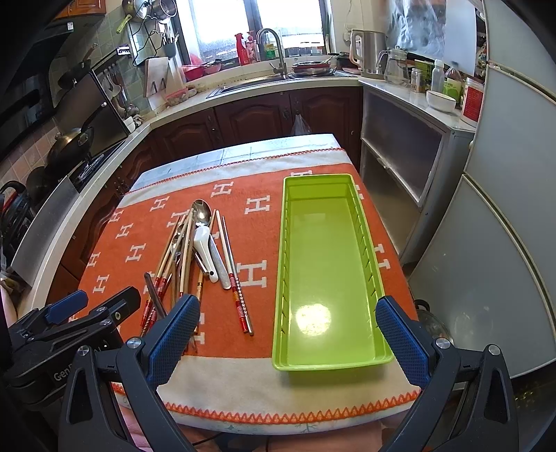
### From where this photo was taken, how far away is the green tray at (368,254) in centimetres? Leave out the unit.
26.0

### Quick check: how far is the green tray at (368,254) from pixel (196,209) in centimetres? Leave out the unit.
31.8

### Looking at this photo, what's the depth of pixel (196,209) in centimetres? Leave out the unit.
38.5

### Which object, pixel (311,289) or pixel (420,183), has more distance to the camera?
pixel (420,183)

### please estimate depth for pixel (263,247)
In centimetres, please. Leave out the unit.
33.4

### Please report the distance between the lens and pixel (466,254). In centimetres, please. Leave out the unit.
45.9

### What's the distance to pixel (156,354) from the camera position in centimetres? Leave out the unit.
6.2

